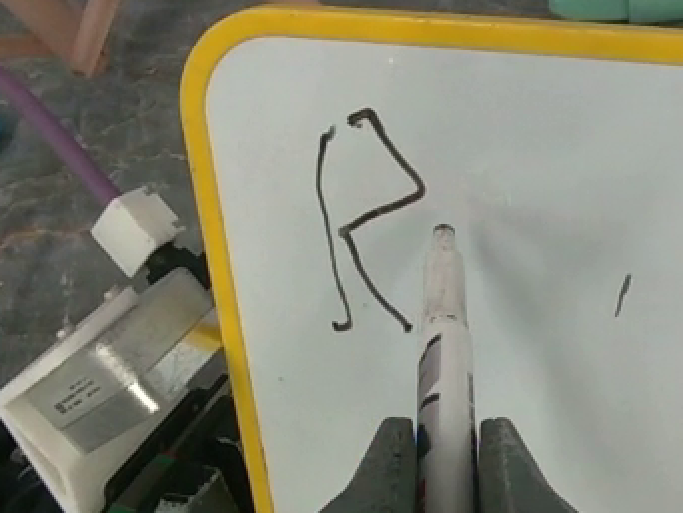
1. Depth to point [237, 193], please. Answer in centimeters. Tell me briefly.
Point [237, 193] appears at a camera distance of 21.7 centimeters.
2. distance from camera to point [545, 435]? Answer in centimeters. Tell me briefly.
From where the picture was taken, point [545, 435] is about 21.4 centimeters away.
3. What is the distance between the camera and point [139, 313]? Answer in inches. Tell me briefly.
The distance from the camera to point [139, 313] is 9.0 inches.
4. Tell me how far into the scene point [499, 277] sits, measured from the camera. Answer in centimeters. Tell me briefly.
The distance between the lens and point [499, 277] is 20.0 centimeters.
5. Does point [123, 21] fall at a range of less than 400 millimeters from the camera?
no
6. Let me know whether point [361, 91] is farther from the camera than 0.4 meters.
no
